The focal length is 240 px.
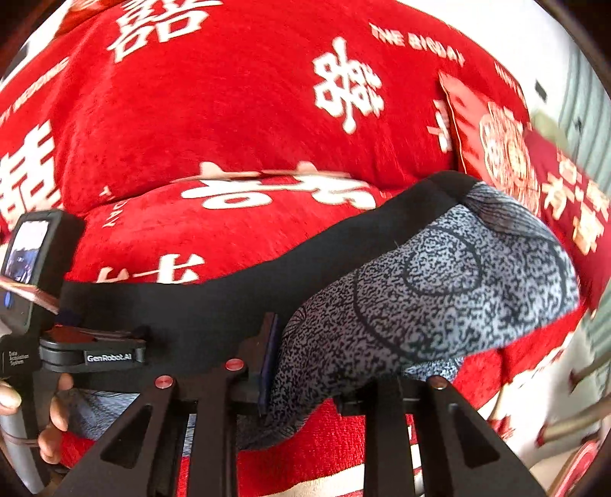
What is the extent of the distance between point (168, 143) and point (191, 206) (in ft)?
0.45

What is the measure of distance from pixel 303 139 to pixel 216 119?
0.17 meters

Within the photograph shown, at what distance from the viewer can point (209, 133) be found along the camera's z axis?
0.36m

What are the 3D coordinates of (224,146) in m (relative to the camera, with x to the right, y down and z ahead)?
(-0.141, -0.216, 0.391)

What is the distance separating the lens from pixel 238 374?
74 mm

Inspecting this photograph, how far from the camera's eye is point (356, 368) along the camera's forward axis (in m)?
0.07

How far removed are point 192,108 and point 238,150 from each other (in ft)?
0.41

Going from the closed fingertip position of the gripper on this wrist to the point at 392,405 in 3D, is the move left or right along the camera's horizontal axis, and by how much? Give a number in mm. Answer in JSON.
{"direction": "right", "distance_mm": 27}

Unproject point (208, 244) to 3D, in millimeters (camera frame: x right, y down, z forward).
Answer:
(-124, -23, 305)

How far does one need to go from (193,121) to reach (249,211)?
0.21m

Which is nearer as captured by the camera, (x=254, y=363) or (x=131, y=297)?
(x=254, y=363)

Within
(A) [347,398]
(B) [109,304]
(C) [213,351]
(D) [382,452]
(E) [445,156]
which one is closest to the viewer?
(D) [382,452]

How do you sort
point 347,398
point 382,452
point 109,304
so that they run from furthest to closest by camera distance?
point 109,304 > point 347,398 > point 382,452

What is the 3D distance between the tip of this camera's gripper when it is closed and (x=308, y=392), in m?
0.06

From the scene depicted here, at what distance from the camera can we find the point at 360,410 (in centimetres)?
7.0

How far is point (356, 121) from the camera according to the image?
41.2 cm

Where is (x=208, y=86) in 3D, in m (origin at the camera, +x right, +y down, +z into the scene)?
(-0.165, -0.313, 0.315)

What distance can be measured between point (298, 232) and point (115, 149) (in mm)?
409

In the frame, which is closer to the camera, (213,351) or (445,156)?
(213,351)

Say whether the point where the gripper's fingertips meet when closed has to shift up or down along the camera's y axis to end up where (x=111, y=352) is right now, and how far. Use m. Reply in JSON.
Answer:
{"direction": "down", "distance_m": 0.030}

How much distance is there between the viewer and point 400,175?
49.3 cm

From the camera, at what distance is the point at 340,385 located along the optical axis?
69 mm

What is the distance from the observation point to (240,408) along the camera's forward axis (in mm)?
66

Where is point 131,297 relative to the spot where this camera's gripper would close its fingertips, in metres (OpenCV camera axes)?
(-0.184, 0.003, 0.078)

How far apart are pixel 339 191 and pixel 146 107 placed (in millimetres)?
419

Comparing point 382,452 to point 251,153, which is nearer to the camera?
point 382,452

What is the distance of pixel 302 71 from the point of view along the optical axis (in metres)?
0.34
